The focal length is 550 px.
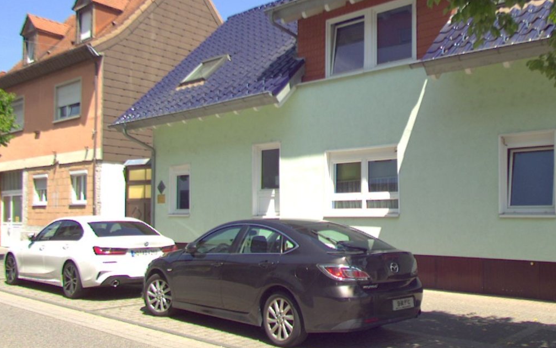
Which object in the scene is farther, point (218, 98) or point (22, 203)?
point (22, 203)

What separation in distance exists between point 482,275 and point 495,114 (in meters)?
2.82

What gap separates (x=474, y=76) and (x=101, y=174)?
13.9 m

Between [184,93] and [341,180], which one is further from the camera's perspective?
[184,93]

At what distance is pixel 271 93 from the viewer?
12.4 m

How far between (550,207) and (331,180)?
4904 mm

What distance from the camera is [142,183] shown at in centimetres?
1957

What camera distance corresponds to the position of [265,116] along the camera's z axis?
13.8 m

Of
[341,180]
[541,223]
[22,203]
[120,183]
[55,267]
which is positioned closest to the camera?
[541,223]

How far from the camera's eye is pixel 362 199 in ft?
38.2

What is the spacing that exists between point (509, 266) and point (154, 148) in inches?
450

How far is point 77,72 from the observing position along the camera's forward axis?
21079mm

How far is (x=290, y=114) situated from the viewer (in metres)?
13.2

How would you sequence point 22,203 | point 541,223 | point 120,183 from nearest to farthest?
1. point 541,223
2. point 120,183
3. point 22,203

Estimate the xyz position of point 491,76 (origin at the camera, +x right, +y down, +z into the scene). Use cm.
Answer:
(385, -171, 959)

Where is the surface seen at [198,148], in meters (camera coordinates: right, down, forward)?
(-2.15, -0.67, 15.70)

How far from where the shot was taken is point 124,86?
67.0 ft

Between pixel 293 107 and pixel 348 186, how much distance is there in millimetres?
2305

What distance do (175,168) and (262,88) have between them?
4.98 metres

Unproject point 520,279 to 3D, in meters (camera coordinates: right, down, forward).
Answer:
(4.17, 1.75, 8.97)

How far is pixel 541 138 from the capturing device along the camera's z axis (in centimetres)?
897

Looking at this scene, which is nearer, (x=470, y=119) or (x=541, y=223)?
(x=541, y=223)

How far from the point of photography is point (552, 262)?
858 centimetres
